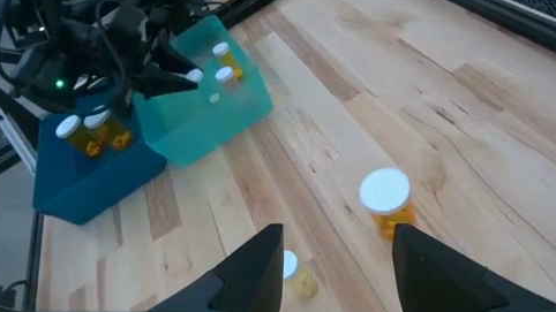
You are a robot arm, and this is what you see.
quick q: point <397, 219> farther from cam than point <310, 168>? No.
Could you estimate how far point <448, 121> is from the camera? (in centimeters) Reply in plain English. Its depth is about 42.8 centimetres.
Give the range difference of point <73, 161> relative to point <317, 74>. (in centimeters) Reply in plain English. By about 9.3 centimetres.
